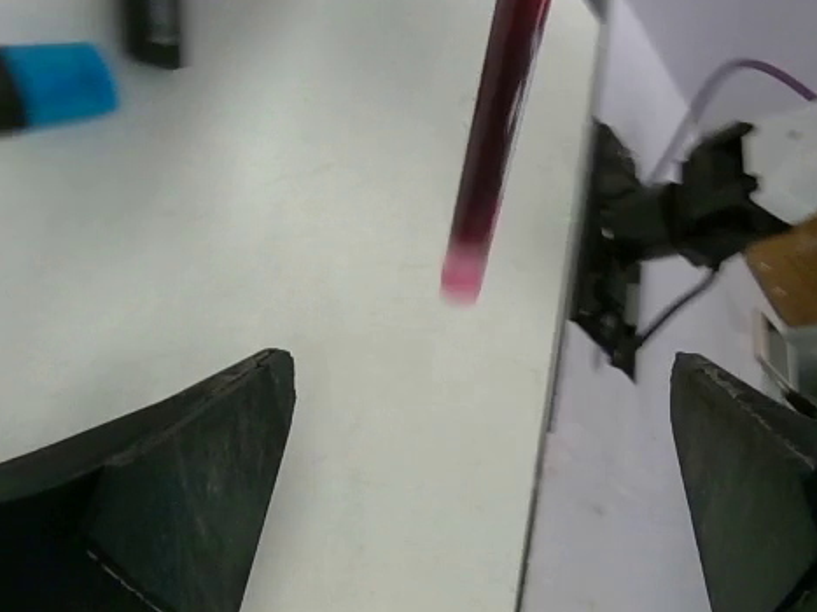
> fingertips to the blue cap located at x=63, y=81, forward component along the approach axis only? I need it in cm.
Close to 12 centimetres.
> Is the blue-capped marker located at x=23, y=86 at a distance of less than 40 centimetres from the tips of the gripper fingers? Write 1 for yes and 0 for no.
1
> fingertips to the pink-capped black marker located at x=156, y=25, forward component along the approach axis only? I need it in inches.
Still 7 inches.
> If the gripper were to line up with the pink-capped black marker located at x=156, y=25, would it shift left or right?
The pink-capped black marker located at x=156, y=25? left.
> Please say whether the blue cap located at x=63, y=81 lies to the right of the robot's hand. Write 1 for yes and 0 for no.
0
